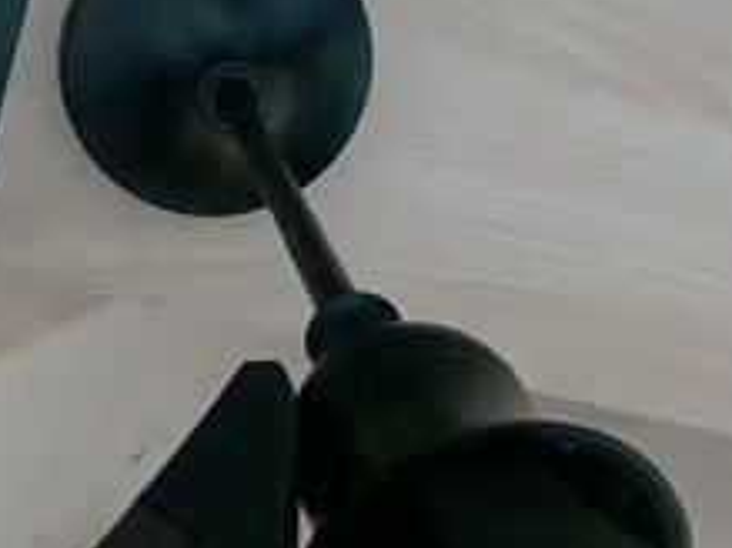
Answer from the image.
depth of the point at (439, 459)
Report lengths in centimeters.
8.3 centimeters.

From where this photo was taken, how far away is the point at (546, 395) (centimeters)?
28.8 centimeters.

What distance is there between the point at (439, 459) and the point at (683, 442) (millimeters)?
411 millimeters.

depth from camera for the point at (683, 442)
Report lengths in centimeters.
47.1 centimeters.

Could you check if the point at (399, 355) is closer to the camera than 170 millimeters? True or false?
True.

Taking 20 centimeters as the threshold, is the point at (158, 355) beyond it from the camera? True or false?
True.

